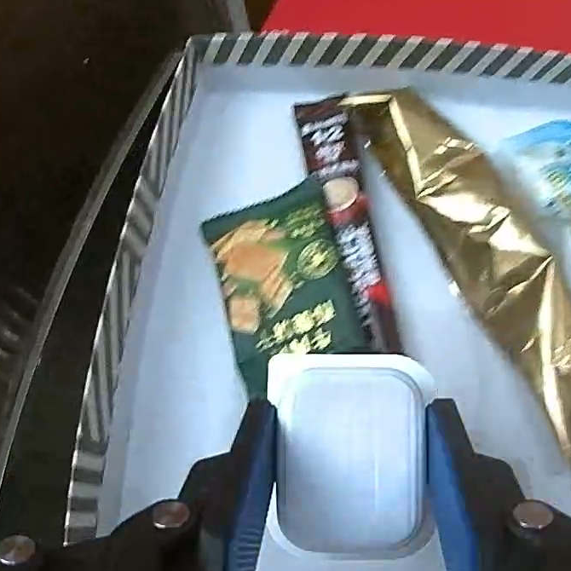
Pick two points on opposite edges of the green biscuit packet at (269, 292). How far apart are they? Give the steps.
Physical size ≈ 4.6 cm
Opposite edges: (225, 306), (343, 270)
Apparent size = √((343 - 225)² + (306 - 270)²) = 123 px
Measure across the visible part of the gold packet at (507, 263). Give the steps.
Physical size ≈ 3.4 cm
Opposite edges: (461, 292), (541, 242)
Apparent size = √((541 - 461)² + (292 - 242)²) = 94 px
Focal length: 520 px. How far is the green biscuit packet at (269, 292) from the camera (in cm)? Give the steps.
Depth = focal length × physical size / apparent size = 520 × 4.6 / 123 = 19.4 cm
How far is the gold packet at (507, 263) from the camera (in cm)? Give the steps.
Depth = focal length × physical size / apparent size = 520 × 3.4 / 94 = 18.8 cm
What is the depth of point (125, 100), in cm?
49.8
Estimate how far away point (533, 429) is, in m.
0.18
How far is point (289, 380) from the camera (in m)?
0.12
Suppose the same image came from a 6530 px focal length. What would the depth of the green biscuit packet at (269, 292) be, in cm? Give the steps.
Depth = focal length × physical size / apparent size = 6530 × 4.6 / 123 = 244.2 cm
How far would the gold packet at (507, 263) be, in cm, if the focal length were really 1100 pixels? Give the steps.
Depth = focal length × physical size / apparent size = 1100 × 3.4 / 94 = 39.8 cm
